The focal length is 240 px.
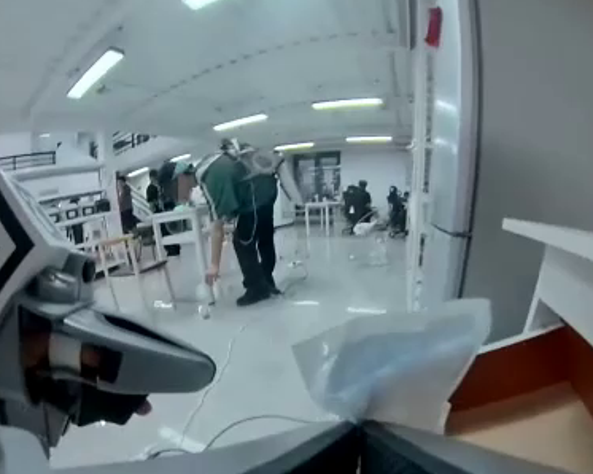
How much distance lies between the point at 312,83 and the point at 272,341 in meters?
4.023

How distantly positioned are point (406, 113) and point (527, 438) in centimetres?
468.7

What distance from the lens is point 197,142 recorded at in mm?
5240

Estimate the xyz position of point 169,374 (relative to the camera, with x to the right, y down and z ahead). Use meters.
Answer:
(-0.085, 0.079, 0.133)

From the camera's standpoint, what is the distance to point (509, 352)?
198 mm

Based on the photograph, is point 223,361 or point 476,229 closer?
point 476,229

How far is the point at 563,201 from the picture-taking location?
378mm

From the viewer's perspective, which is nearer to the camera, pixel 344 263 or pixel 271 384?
pixel 271 384

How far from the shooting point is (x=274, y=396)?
0.917 metres

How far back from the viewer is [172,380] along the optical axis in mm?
134

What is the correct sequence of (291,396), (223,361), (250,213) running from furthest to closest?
(250,213) > (223,361) > (291,396)

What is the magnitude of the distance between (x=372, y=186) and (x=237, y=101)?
110.24 inches

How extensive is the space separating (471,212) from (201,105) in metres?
4.951

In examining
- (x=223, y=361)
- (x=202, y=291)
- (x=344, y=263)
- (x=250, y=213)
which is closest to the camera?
(x=223, y=361)

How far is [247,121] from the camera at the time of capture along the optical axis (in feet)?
15.671

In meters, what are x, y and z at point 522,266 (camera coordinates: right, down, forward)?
(0.561, 0.040, 0.437)

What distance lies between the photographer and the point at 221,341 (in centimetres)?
144.3

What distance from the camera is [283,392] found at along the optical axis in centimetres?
93.8

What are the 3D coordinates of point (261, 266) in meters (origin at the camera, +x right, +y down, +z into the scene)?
(-0.314, 0.253, 2.186)

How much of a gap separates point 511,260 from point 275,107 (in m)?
4.911

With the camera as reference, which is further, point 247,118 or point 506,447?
point 247,118

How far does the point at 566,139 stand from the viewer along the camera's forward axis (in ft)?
1.181

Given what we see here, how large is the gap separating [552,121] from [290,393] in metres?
1.311
